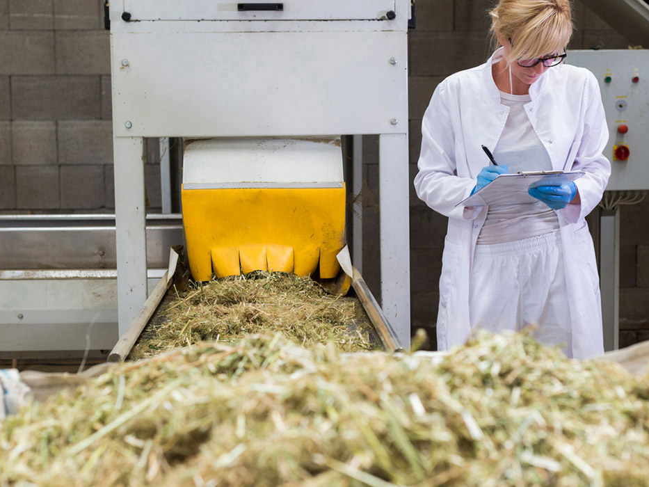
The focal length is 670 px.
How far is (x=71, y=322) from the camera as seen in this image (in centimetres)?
239

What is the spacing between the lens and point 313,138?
2.08 m

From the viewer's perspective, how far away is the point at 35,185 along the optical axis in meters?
4.01

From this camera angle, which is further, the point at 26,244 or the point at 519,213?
the point at 26,244

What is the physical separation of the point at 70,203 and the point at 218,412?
3667mm

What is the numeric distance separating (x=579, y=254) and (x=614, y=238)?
1105 millimetres

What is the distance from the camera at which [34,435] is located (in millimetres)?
708

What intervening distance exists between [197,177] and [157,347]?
664mm

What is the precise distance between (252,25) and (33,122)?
8.15 ft

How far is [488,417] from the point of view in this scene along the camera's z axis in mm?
615

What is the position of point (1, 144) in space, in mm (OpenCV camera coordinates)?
(-1879, -576, 3977)

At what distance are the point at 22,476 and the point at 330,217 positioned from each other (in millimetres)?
1446

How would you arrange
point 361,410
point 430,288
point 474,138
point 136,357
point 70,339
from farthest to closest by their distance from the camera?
point 430,288
point 70,339
point 474,138
point 136,357
point 361,410

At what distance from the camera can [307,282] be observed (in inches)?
76.1

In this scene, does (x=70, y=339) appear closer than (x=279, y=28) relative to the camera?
No

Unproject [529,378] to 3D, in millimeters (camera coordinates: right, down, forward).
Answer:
(216, 142, 702)

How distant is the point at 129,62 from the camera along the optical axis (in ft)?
6.38

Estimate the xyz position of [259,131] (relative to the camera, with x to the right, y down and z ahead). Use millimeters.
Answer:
(-191, -330, 1984)

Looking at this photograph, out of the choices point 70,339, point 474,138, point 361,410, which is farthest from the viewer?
point 70,339

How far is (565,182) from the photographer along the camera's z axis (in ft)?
5.31

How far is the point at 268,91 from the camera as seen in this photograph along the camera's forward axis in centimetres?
198

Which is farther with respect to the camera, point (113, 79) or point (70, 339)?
point (70, 339)

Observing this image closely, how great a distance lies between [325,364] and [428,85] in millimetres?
3428
